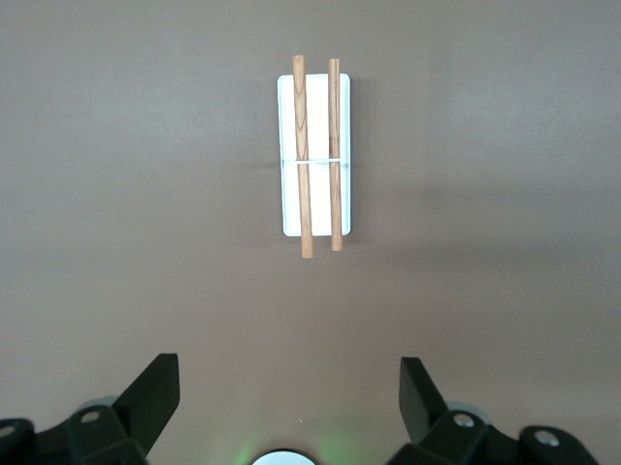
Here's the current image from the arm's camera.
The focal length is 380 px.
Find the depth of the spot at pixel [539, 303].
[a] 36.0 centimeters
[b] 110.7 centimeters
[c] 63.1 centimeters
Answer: [c] 63.1 centimeters
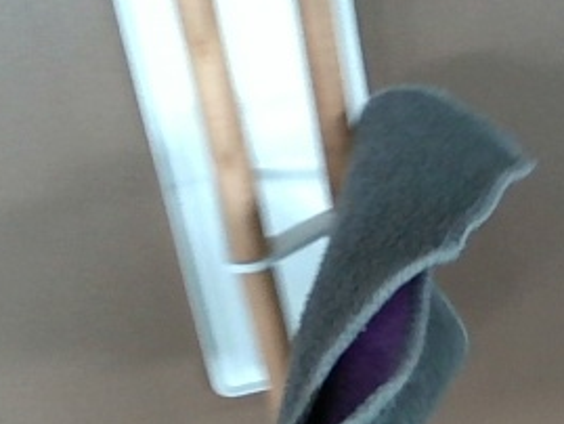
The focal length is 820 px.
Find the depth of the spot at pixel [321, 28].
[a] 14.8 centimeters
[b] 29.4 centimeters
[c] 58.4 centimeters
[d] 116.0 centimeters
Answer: [b] 29.4 centimeters
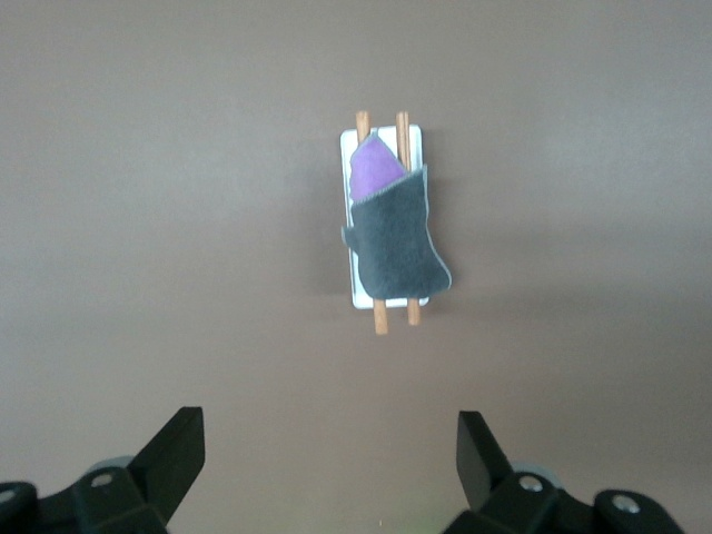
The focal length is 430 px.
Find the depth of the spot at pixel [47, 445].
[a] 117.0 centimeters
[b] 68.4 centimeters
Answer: [b] 68.4 centimeters
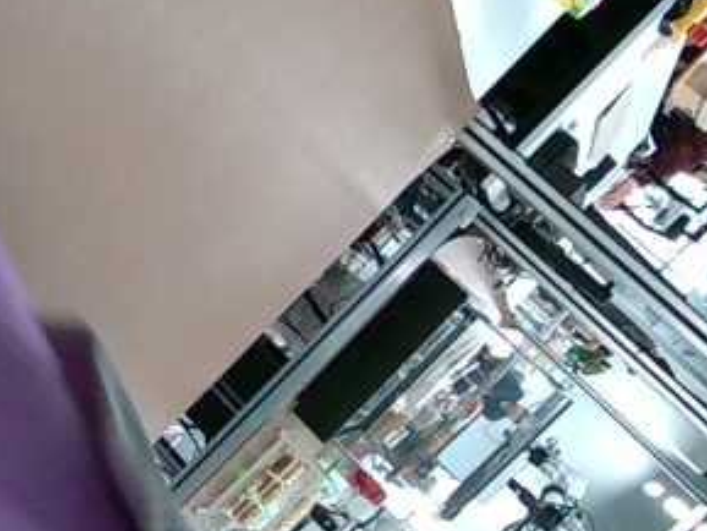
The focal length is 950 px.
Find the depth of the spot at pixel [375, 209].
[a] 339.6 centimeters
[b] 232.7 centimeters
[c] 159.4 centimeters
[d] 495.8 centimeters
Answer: [c] 159.4 centimeters
